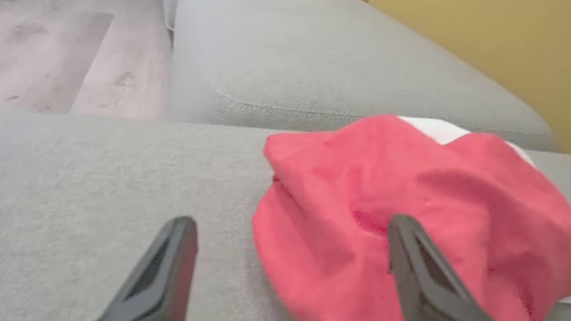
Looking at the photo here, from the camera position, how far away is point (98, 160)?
1.064ft

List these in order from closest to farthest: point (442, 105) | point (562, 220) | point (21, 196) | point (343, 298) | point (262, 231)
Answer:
point (343, 298) < point (562, 220) < point (262, 231) < point (21, 196) < point (442, 105)

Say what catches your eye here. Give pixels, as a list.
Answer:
- garment (429, 209)

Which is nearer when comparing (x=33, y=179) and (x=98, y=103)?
(x=33, y=179)

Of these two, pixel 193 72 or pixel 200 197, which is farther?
pixel 193 72

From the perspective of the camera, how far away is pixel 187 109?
0.688m

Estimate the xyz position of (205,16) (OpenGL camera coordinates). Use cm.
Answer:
(-15.2, 27.7, -95.7)

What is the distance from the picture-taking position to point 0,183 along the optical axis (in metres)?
0.280

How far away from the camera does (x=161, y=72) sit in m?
1.637

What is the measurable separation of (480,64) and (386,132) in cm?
89.8

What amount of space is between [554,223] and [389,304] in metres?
0.080

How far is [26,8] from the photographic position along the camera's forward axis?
6.799 ft

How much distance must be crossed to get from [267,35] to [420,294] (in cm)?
75.5

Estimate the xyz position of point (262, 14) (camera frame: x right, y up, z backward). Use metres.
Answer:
(-0.042, 0.272, -0.924)

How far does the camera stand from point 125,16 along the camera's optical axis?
2.245m

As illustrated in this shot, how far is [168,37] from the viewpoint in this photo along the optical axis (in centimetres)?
203.4

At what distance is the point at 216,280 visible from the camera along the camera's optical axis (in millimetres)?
233

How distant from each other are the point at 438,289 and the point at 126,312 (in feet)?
0.171
